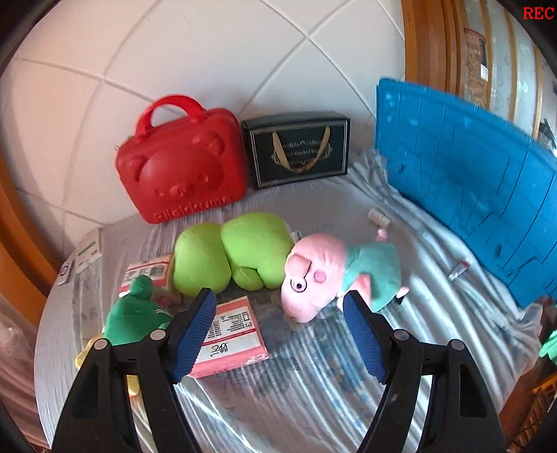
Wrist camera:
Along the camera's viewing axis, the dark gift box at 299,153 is twenty-one inches out.
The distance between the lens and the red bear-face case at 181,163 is fifteen inches.
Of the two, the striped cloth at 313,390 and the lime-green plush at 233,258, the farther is the lime-green plush.
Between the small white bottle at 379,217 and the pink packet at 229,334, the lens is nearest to the pink packet.
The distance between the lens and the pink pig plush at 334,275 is eleven inches.
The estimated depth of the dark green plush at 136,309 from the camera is nine inches.
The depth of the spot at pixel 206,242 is twelve inches.
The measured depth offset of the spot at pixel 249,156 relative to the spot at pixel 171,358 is eighteen inches.
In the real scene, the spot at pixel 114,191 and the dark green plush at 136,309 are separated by nineteen inches, point to point.
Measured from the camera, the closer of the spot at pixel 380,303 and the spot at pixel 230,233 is the spot at pixel 380,303.
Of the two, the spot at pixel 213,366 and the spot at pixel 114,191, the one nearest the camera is the spot at pixel 213,366.
